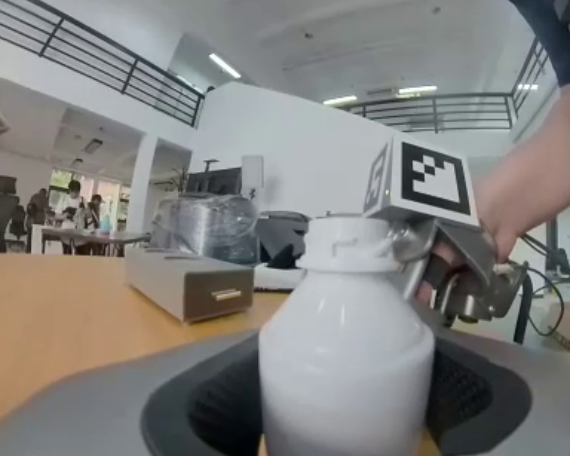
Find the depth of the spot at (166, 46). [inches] 159.5in
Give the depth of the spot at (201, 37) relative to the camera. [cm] 447.3cm
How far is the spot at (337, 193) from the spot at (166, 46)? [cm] 511.9cm
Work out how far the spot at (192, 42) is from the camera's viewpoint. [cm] 465.9cm
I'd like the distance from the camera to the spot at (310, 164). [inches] 119.0in
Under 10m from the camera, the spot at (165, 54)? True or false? true
